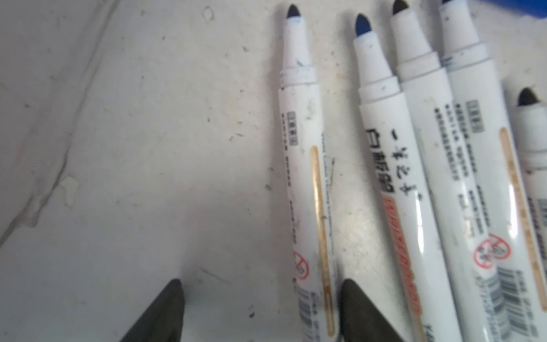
(1) For this image, is pixel (x=429, y=162) less than 1 inch away from the camera?
Solution: No
(2) For this image, is pixel (x=17, y=36) less than 5 inches away from the camera?
Solution: Yes
(3) For this image, is pixel (x=23, y=182) less than 6.4 inches away from the camera?
Solution: Yes
(4) For this image, is pixel (x=24, y=138) less than 2 inches away from the camera?
Solution: No
(5) For this image, is pixel (x=3, y=267) less than 7 inches away from the camera?
Solution: Yes
(6) For this image, is pixel (x=19, y=273) less than 3 inches away from the camera?
Solution: No
(7) depth from camera for pixel (x=420, y=38)
(in inches)
Solution: About 3.1 inches
(8) how far away is pixel (x=17, y=36) from pixel (x=429, y=162)
(in inches)
Solution: About 5.6 inches
